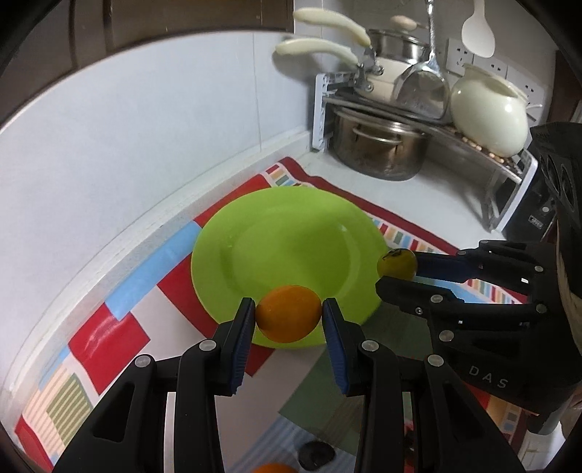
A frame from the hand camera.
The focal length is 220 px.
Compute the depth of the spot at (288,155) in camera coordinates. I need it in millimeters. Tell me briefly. Seen from the camera, the spot at (288,155) lies at a depth of 379 mm.
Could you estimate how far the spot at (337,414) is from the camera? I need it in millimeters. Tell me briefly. Along the camera's viewing axis, the spot at (337,414) is 147 mm out.
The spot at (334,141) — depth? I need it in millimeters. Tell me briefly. From the lens, the spot at (334,141) is about 392 mm away.
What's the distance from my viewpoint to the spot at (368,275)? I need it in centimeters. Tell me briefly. In this image, the depth of the spot at (368,275) is roughly 22.3 cm.
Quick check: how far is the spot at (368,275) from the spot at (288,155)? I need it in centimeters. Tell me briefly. The straight-line distance between the spot at (368,275) and the spot at (288,155) is 26.2 cm.
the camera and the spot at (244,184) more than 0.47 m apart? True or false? false
